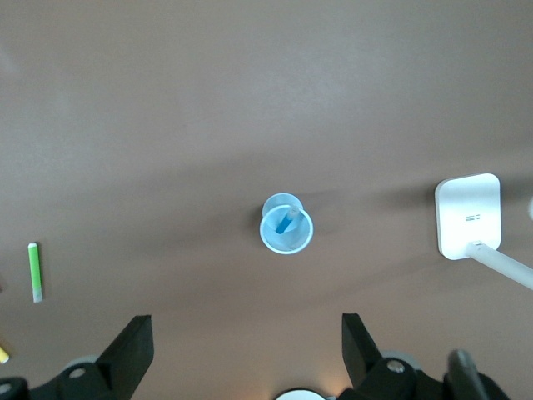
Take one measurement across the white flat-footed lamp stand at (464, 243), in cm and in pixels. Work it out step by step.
Physical size ≈ 12.2 cm
Opposite edges: (441, 253), (500, 230)
Size in the image = √((500 − 441)² + (253 − 230)²) = 63 px
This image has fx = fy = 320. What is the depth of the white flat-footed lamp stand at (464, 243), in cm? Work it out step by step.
Distance from the camera = focal length × physical size / size in the image = 320 × 12.2 / 63 = 62.0 cm
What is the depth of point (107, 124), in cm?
60.2
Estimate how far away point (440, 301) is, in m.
0.696
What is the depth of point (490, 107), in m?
0.600
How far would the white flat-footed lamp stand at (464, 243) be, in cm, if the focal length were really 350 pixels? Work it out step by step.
Distance from the camera = focal length × physical size / size in the image = 350 × 12.2 / 63 = 67.8 cm
